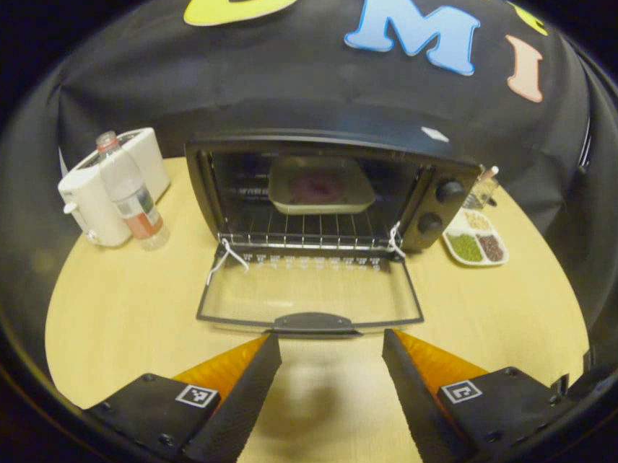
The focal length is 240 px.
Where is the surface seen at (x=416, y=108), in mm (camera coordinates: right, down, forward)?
(271, -365, 470)

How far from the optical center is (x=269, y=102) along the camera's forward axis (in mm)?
475

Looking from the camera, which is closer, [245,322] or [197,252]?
[245,322]

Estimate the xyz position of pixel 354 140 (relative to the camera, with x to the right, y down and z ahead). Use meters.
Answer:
(0.045, -0.106, 0.217)

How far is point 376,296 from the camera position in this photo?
309 mm

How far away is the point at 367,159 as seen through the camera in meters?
0.226

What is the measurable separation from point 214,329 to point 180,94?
602 millimetres

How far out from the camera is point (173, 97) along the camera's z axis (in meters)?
0.423

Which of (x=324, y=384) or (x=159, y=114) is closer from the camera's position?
(x=324, y=384)

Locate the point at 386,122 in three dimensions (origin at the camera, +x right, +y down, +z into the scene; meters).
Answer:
(0.110, -0.181, 0.289)

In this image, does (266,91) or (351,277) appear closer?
(351,277)

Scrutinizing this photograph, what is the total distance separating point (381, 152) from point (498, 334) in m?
0.371

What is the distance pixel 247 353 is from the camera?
0.118 meters

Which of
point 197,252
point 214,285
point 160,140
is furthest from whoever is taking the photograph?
point 160,140

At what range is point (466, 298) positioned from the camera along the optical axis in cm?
30.2

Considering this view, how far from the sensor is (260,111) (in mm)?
494

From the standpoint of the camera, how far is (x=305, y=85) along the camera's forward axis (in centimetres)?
44.2

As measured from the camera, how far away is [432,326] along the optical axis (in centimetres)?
27.2

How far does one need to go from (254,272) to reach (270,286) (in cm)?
3.6

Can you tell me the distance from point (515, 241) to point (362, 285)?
1.422ft

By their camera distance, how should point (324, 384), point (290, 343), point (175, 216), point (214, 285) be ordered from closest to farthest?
point (324, 384), point (290, 343), point (214, 285), point (175, 216)

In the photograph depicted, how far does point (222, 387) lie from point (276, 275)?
0.837ft

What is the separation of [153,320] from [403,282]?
0.392m
